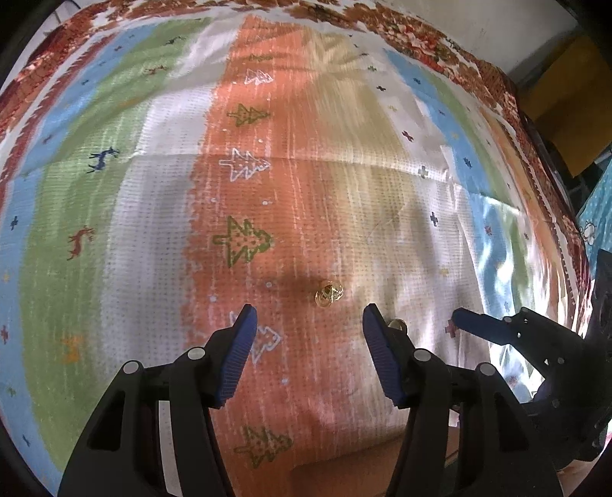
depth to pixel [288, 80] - 0.232 m
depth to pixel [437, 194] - 0.241 m
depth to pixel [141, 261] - 0.133 m
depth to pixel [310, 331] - 0.157 m
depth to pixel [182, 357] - 0.070 m
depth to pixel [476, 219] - 0.261 m
